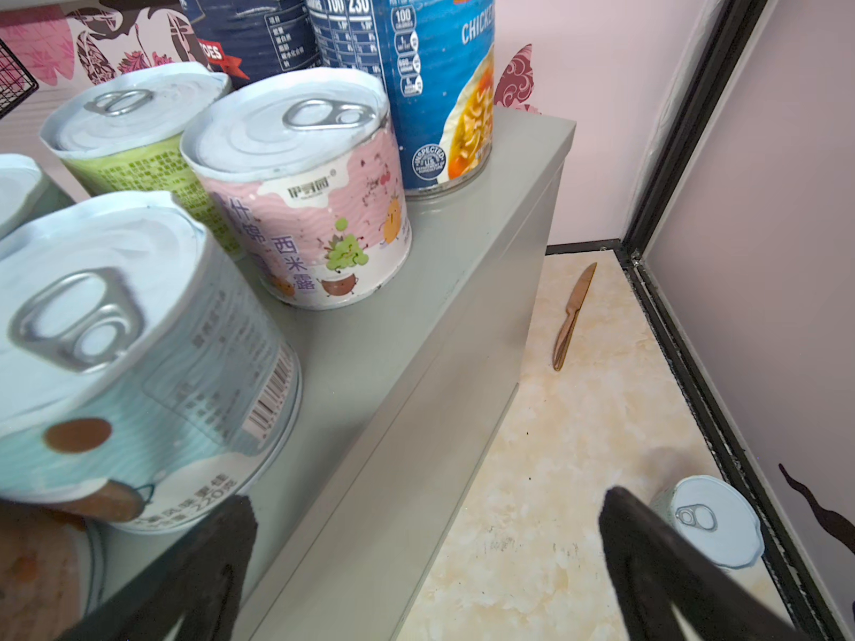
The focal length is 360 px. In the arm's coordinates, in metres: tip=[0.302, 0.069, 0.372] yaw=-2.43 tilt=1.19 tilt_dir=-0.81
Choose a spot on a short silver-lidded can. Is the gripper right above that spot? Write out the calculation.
Short silver-lidded can: at (288, 149)
Going straight down, the gripper lands at: (460, 608)
Gap right in the image ≈ -0.039 m
Gap up in the image ≈ 0.090 m
Image right, in the arm's axes = (cos(yaw), sin(yaw)) = (cos(-2.43), sin(-2.43)) = (-0.757, -0.653)
Image up, in the arm's axes = (-sin(yaw), cos(yaw)) = (0.653, -0.757)
Move = gap right × image right + gap up × image up = -0.039 × (-0.757, -0.653) + 0.090 × (0.653, -0.757) = (0.088, -0.043) m
Goal = tip + move = (0.302, 0.069) + (0.088, -0.043) = (0.390, 0.026) m
Length of the move = √(0.088² + (-0.043)²) = 0.098 m
Lined up (within 0.02 m)? 0.098 ≥ 0.02, so no
